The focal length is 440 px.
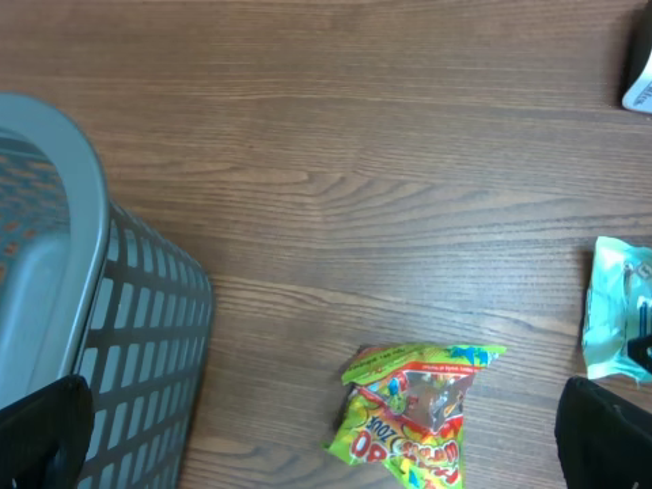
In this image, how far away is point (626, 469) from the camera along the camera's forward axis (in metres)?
0.075

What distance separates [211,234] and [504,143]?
325 millimetres

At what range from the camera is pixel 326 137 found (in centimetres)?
48.6

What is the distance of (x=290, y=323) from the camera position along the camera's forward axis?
1.485 feet

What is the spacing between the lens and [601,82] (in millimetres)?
457

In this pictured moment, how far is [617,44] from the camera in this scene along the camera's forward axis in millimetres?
462

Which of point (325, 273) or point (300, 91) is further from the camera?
point (300, 91)

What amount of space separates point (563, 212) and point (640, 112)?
131mm

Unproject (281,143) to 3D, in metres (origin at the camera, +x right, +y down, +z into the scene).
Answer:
(-0.050, -0.113, 0.492)

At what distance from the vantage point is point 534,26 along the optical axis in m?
0.478

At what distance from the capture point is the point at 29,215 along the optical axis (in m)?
0.432

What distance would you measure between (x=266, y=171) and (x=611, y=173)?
352 millimetres

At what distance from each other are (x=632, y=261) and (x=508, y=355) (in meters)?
0.140

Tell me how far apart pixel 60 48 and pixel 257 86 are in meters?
0.280

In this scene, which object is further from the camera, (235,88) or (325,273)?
(235,88)

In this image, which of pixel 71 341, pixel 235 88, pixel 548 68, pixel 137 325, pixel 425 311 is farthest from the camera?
pixel 235 88

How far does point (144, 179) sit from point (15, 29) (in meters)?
0.304

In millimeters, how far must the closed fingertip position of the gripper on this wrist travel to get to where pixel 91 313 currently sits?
144

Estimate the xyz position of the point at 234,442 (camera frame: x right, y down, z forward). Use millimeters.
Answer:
(-92, 198, 439)

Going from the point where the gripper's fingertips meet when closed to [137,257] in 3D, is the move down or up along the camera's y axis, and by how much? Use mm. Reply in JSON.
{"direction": "up", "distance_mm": 26}

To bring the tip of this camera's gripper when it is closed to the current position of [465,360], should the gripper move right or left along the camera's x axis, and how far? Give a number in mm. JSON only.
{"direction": "right", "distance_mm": 125}

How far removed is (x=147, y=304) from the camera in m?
0.287

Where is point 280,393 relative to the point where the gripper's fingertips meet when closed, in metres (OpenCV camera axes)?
(-0.043, 0.115, 0.346)

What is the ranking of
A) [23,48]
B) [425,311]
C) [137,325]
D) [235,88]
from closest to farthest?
[137,325] < [425,311] < [235,88] < [23,48]

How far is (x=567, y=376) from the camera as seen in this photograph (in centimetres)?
40.9

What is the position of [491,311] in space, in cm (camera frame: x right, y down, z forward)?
(16.0, 6.5, 42.9)

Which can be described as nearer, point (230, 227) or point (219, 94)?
point (230, 227)
